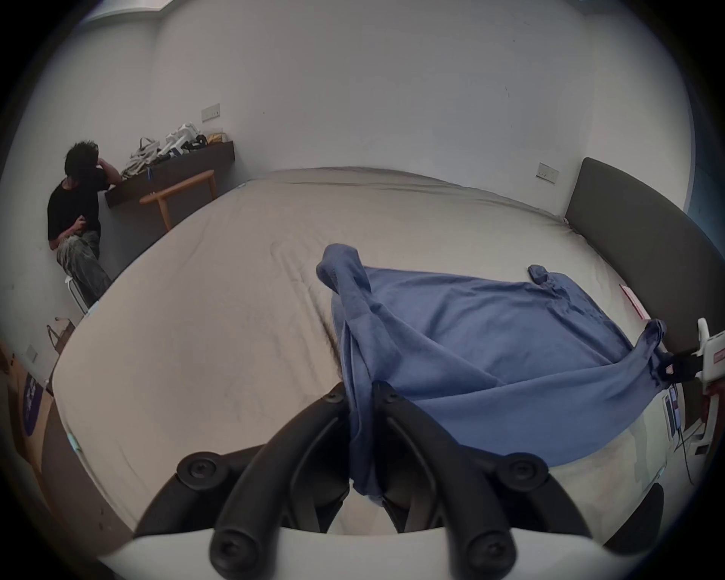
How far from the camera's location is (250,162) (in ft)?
3.65

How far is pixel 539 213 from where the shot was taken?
0.93 meters

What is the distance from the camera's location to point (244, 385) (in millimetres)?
225

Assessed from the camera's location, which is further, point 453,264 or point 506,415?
point 453,264

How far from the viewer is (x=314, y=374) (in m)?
0.25

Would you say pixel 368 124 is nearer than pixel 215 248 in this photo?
No

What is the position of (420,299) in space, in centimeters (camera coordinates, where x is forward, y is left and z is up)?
(29.6, -8.2, -1.2)

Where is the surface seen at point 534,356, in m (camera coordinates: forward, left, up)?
(0.219, -0.229, -0.088)

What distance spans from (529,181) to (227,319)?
1.56m

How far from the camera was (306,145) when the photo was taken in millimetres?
1030

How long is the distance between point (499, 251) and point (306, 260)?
50.5 centimetres

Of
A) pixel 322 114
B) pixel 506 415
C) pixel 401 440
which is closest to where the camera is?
pixel 401 440

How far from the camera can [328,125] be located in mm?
947

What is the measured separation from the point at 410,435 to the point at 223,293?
39.2 centimetres

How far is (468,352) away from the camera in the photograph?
0.23 meters

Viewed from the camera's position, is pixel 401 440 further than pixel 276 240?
No

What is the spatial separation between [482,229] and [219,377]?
756 mm

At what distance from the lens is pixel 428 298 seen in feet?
0.97

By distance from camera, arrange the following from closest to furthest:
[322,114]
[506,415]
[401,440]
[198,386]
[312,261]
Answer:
1. [401,440]
2. [506,415]
3. [198,386]
4. [312,261]
5. [322,114]

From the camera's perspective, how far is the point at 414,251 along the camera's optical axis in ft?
1.55

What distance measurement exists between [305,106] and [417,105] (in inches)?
23.75

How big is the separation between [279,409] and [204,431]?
10.3cm

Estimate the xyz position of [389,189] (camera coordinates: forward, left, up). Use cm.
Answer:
(82.2, -11.0, 41.9)
